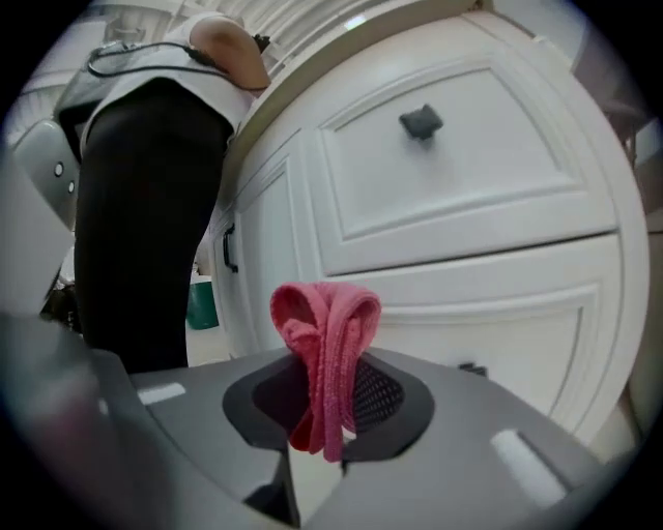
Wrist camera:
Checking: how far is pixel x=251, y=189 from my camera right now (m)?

About 0.281 meters.

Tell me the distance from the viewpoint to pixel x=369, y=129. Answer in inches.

Close to 5.2 inches.

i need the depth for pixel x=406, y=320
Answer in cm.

It's 12.4 centimeters away.

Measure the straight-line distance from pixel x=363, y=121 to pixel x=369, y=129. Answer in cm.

Looks like 1.6 centimeters.

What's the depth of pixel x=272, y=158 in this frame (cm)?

It's about 23.1 centimeters away.

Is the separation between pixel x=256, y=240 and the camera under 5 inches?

no

